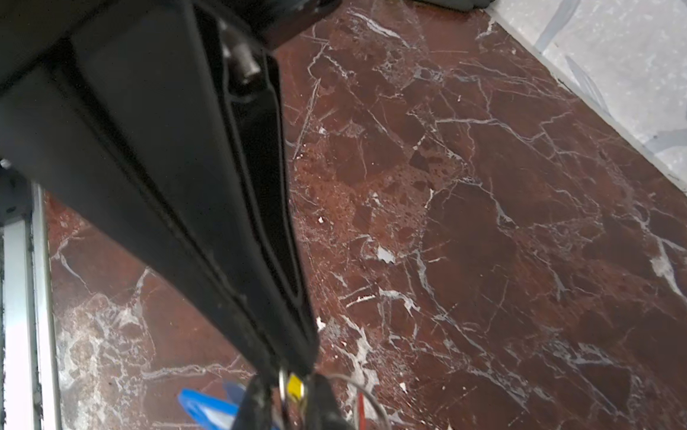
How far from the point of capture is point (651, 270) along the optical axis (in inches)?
19.28

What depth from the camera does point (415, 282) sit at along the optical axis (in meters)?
0.443

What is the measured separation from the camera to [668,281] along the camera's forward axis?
0.486 metres

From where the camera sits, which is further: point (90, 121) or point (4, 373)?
point (4, 373)

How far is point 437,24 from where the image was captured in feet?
2.135

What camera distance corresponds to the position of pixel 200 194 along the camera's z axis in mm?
71

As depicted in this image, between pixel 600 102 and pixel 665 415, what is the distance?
1.240 feet

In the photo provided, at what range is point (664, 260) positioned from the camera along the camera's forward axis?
497 millimetres

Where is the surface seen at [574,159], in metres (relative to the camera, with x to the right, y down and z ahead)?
(0.285, -0.070, 0.550)

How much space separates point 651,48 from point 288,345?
64.3 centimetres

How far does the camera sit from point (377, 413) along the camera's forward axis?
38.2cm

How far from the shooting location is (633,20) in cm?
54.8

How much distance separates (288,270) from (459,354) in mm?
355

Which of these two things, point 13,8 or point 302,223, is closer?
point 13,8

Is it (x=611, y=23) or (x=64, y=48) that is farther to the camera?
(x=611, y=23)

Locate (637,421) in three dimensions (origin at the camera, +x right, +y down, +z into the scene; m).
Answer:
(0.251, 0.164, 0.416)

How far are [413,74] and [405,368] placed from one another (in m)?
0.376

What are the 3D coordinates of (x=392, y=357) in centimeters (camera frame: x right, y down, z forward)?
(4.1, 12.3, 40.6)

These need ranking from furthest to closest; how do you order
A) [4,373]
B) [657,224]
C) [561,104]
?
[561,104] → [657,224] → [4,373]

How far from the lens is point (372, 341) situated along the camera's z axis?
0.408 metres

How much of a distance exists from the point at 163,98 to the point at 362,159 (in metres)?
0.448

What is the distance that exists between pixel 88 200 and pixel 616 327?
503 mm

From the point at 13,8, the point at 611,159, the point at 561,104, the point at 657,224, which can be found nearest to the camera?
the point at 13,8
